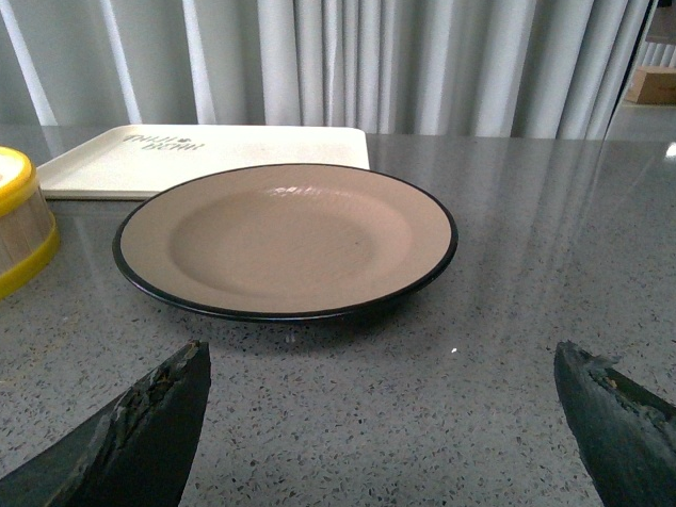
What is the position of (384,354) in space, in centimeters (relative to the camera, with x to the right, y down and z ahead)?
(2.7, 5.9, 24.6)

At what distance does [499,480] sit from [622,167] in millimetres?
550

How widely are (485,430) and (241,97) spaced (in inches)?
25.62

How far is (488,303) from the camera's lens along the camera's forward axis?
293 mm

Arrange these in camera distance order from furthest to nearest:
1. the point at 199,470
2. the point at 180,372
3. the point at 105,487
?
1. the point at 199,470
2. the point at 180,372
3. the point at 105,487

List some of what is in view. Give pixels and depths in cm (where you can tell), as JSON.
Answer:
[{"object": "plate", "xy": [284, 238], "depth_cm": 33.2}, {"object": "brown box", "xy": [655, 83]}]

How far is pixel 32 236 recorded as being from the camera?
0.315 meters

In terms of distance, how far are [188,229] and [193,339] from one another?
0.090 meters

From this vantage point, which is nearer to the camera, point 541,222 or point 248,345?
point 248,345

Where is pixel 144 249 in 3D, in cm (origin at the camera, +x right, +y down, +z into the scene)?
(-12.1, -0.2, 26.4)

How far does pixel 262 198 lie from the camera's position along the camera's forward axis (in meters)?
0.363

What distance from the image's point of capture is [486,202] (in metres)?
0.453

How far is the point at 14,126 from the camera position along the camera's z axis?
72.2 centimetres

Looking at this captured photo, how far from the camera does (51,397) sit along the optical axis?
0.215m

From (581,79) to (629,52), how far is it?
6.4 centimetres

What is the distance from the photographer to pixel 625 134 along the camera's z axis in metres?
0.737

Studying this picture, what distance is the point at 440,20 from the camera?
24.28 inches

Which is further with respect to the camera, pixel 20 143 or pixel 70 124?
pixel 70 124
